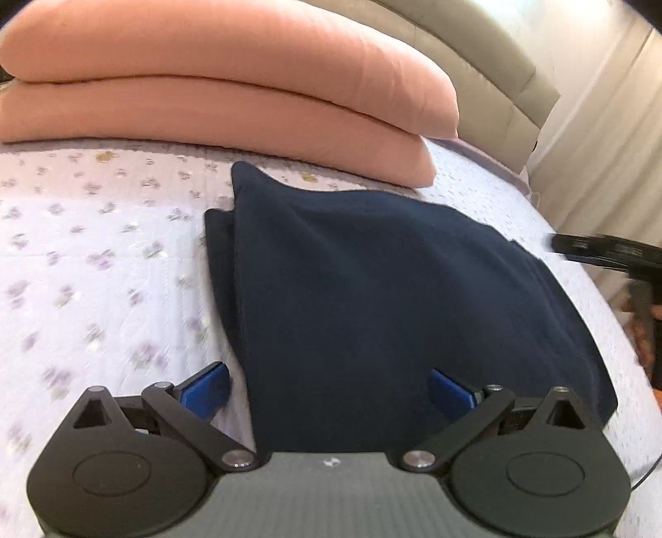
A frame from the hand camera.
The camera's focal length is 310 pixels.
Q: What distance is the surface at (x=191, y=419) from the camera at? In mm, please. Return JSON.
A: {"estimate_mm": 73}
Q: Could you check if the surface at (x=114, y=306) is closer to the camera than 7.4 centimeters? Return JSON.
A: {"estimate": false}
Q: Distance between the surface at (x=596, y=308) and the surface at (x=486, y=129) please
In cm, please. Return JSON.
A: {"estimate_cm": 84}
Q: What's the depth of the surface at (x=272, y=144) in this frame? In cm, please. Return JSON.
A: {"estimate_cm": 27}
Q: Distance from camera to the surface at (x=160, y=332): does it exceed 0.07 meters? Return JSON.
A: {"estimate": true}
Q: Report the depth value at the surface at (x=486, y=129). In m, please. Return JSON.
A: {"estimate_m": 1.04}
